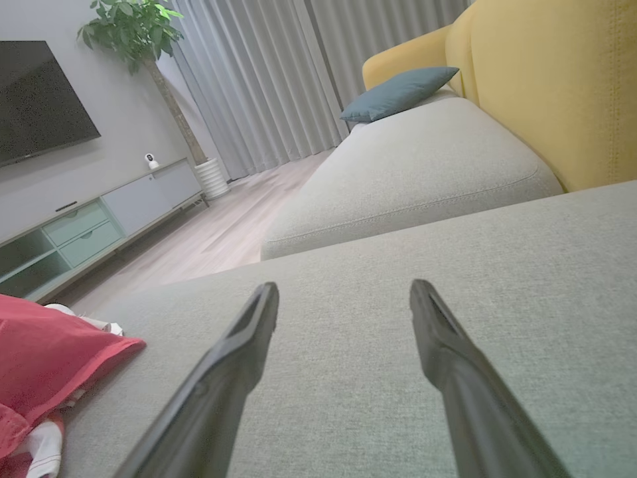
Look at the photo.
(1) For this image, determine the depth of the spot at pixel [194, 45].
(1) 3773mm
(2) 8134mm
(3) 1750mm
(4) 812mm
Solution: 1
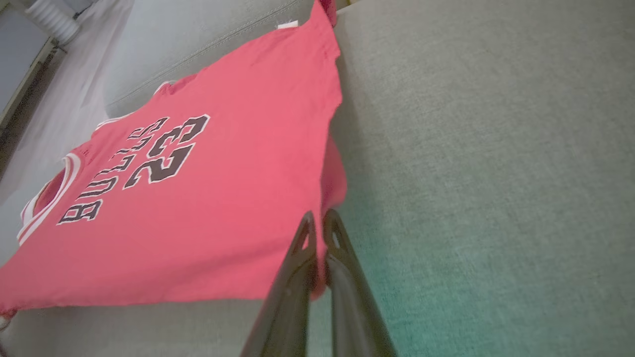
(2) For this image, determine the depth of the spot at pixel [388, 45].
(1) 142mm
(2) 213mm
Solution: 2
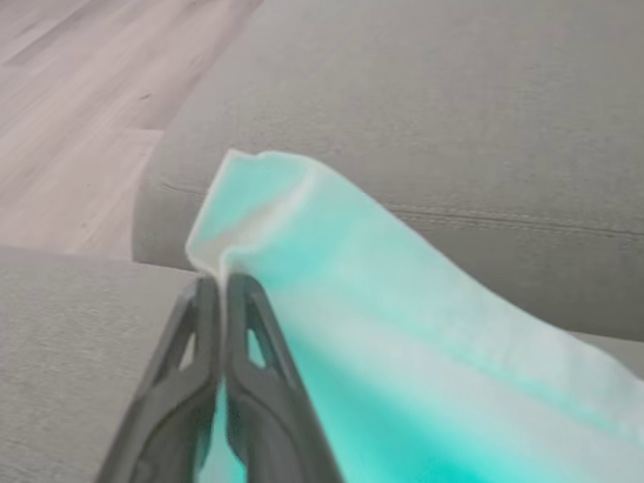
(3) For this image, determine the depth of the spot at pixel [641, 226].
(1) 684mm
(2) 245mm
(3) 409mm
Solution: 3
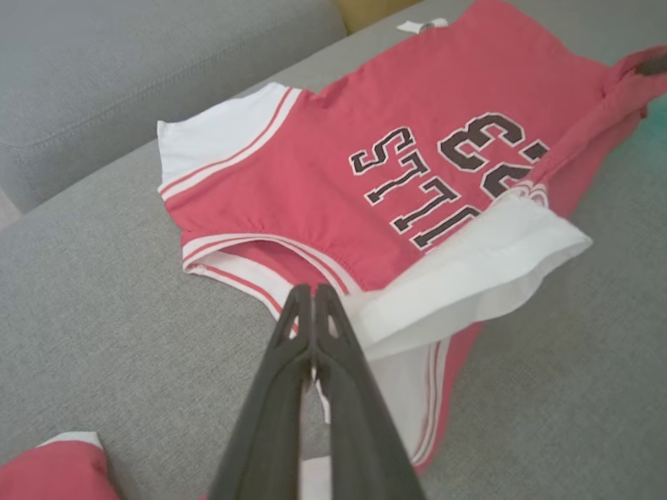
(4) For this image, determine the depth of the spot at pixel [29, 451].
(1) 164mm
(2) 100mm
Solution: 1
